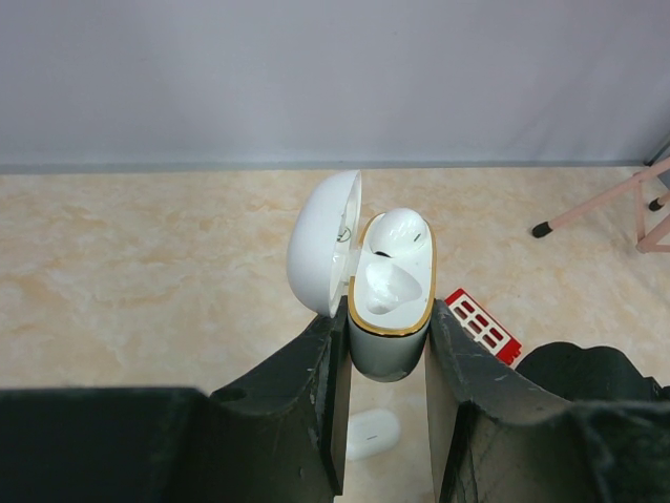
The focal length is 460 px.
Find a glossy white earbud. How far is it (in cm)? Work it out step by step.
Pixel: (399, 233)
Opposite edges: (369, 242), (426, 223)
Span in pixels = sqrt((426 - 369)^2 + (242 - 223)^2) = 60 px
Actual span ≈ 1.8 cm
Depth = focal length * actual span / span in pixels = 460 * 1.8 / 60 = 13.8 cm
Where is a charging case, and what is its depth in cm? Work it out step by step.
Pixel: (334, 267)
Opposite edges: (296, 223), (427, 322)
Span in pixels = sqrt((427 - 296)^2 + (322 - 223)^2) = 164 px
Actual span ≈ 4.2 cm
Depth = focal length * actual span / span in pixels = 460 * 4.2 / 164 = 11.8 cm
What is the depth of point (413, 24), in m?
0.558
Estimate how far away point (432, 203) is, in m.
0.665
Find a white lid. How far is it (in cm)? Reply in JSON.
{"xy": [321, 240], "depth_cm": 10.9}
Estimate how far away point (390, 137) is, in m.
0.692
